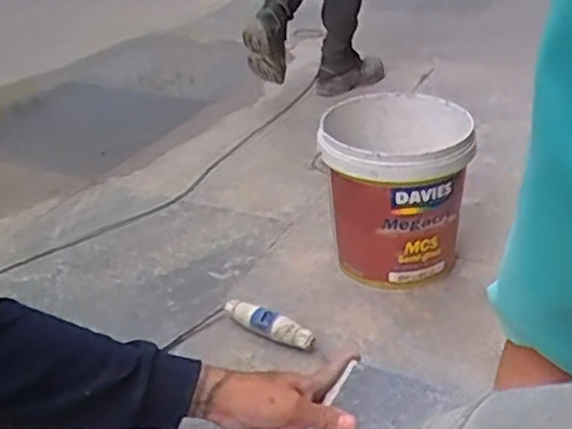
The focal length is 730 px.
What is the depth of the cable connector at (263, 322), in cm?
134.5
